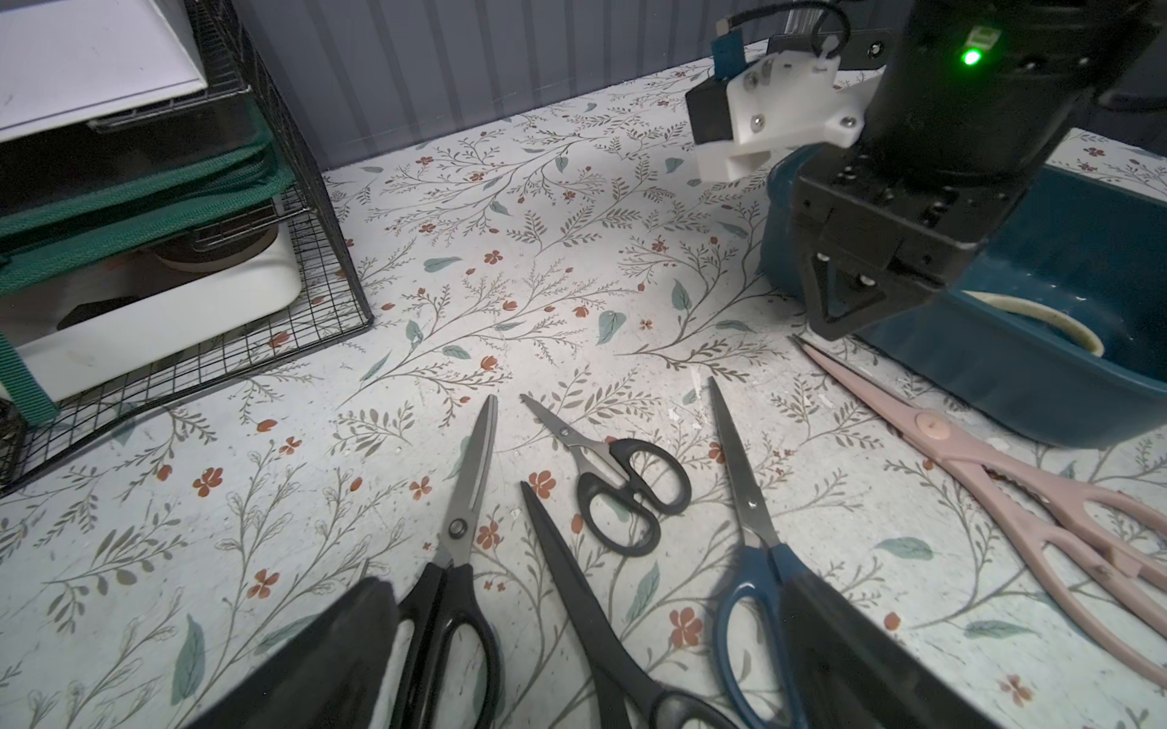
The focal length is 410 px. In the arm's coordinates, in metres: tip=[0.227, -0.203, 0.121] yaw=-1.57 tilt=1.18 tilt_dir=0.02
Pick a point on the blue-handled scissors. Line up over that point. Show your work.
Blue-handled scissors: pixel (767, 568)
Spot straight below the gripper: (598, 660)
Offset right in the image ≈ 0.081 m
Offset up in the image ≈ 0.033 m
Image right, in the arm's axes = (cos(yaw), sin(yaw)) = (cos(-1.57), sin(-1.57)) = (0.001, -1.000)
Image up, in the arm's axes = (-sin(yaw), cos(yaw)) = (1.000, 0.001)
Move = offset right * image right + offset up * image up = 0.081 * (0.001, -1.000) + 0.033 * (1.000, 0.001) = (0.033, -0.081) m
New position = tip + move = (0.227, -0.203) + (0.033, -0.081) = (0.260, -0.284) m
Distance to move = sqrt(0.033^2 + (-0.081)^2) = 0.087 m
Lined up before moving (within 0.02 m)? 0.087 >= 0.02, so no
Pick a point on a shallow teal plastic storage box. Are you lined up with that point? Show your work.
Shallow teal plastic storage box: pixel (954, 340)
Spot straight below the gripper: (598, 660)
Offset right in the image ≈ 0.203 m
Offset up in the image ≈ 0.132 m
Image right, in the arm's axes = (cos(yaw), sin(yaw)) = (cos(-1.57), sin(-1.57)) = (0.001, -1.000)
Image up, in the arm's axes = (-sin(yaw), cos(yaw)) = (1.000, 0.001)
Move = offset right * image right + offset up * image up = 0.203 * (0.001, -1.000) + 0.132 * (1.000, 0.001) = (0.132, -0.203) m
New position = tip + move = (0.227, -0.203) + (0.132, -0.203) = (0.359, -0.406) m
Distance to move = sqrt(0.132^2 + (-0.203)^2) = 0.242 m
Lined up (within 0.02 m)? 0.242 >= 0.02, so no
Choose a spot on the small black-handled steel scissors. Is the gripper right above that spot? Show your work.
Small black-handled steel scissors: pixel (439, 603)
Spot straight below the gripper: (598, 660)
Offset right in the image ≈ -0.074 m
Offset up in the image ≈ 0.021 m
Image right, in the arm's axes = (cos(yaw), sin(yaw)) = (cos(-1.57), sin(-1.57)) = (0.001, -1.000)
Image up, in the arm's axes = (-sin(yaw), cos(yaw)) = (1.000, 0.001)
Move = offset right * image right + offset up * image up = -0.074 * (0.001, -1.000) + 0.021 * (1.000, 0.001) = (0.021, 0.074) m
New position = tip + move = (0.227, -0.203) + (0.021, 0.074) = (0.248, -0.129) m
Distance to move = sqrt(0.021^2 + 0.074^2) = 0.077 m
Lined up (within 0.02 m)? 0.077 >= 0.02, so no
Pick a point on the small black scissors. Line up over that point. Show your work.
Small black scissors: pixel (613, 454)
Spot straight below the gripper: (598, 660)
Offset right in the image ≈ 0.011 m
Offset up in the image ≈ 0.093 m
Image right, in the arm's axes = (cos(yaw), sin(yaw)) = (cos(-1.57), sin(-1.57)) = (0.001, -1.000)
Image up, in the arm's axes = (-sin(yaw), cos(yaw)) = (1.000, 0.001)
Move = offset right * image right + offset up * image up = 0.011 * (0.001, -1.000) + 0.093 * (1.000, 0.001) = (0.093, -0.011) m
New position = tip + move = (0.227, -0.203) + (0.093, -0.011) = (0.320, -0.214) m
Distance to move = sqrt(0.093^2 + (-0.011)^2) = 0.094 m
Lined up before moving (within 0.02 m)? 0.094 >= 0.02, so no
